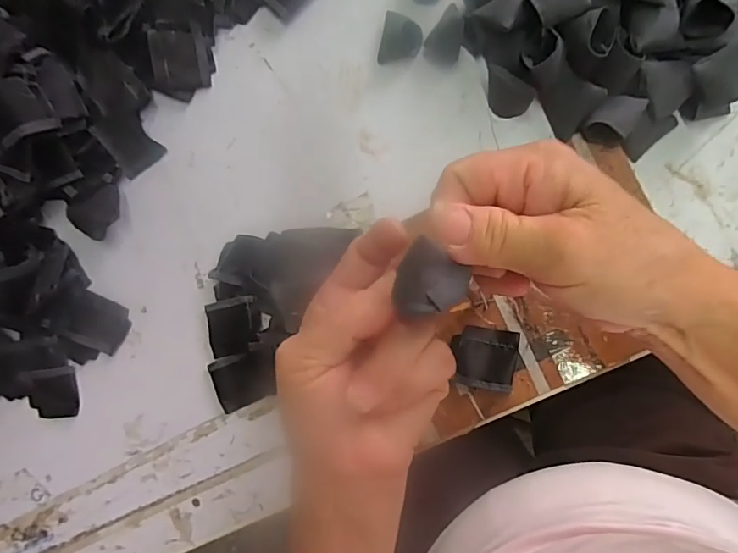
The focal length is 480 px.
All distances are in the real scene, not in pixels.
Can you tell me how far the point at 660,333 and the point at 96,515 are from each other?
511 millimetres

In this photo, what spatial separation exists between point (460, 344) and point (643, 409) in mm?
179

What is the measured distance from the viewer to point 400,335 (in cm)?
19.3

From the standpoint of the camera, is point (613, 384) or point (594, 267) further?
point (613, 384)

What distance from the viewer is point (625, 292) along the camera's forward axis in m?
0.169

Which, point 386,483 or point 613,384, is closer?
point 386,483

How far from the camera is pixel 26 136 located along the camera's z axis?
448 millimetres

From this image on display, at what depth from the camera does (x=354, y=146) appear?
443 mm

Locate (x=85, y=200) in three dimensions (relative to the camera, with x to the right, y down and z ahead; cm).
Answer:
(-25.1, -6.5, 46.8)

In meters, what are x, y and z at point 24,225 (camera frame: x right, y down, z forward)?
(-0.312, -0.043, 0.481)

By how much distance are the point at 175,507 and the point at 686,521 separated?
419 mm

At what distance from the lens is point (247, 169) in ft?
1.546

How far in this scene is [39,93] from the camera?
0.457 metres

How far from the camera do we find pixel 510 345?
1.233 feet

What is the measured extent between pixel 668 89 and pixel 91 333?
53.5 centimetres

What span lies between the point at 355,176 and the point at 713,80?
279mm

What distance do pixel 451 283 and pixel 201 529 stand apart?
38.8 centimetres

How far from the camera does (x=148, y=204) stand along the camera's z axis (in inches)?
19.27

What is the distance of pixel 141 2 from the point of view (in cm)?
47.5

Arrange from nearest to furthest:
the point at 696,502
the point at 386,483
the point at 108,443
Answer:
the point at 386,483, the point at 696,502, the point at 108,443

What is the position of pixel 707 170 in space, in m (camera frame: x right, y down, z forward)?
(0.267, -0.082, 0.369)

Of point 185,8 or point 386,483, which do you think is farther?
point 185,8

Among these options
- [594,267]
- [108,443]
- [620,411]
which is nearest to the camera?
[594,267]
